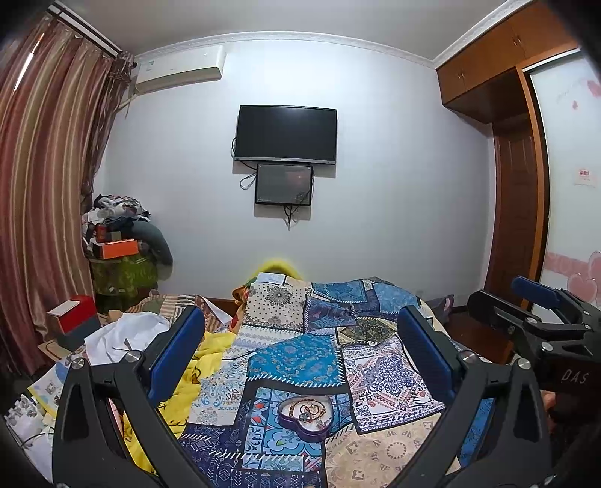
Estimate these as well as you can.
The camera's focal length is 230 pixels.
Find how much deeper point (x=265, y=169) is than the purple heart-shaped tin located at (x=307, y=416) in this image. A rough figure will do. Spell it out. Answer: one hundred twenty-five centimetres
How far back from the lens is point (x=492, y=242)? A rough figure will do. Spell it out. Answer: one hundred seventy-six centimetres
Can you tell how far point (x=429, y=271) is from the camera? A rough figure will do. Spell it out. Answer: one hundred eighty-six centimetres
farther from camera: point (x=329, y=241) or point (x=283, y=307)? Answer: point (x=329, y=241)
Quick one: depth of point (x=459, y=289)? A rough figure will do. Spell it out. Answer: one hundred ninety-three centimetres
Tell me if point (x=230, y=185) is beyond 70 centimetres from the camera. Answer: yes
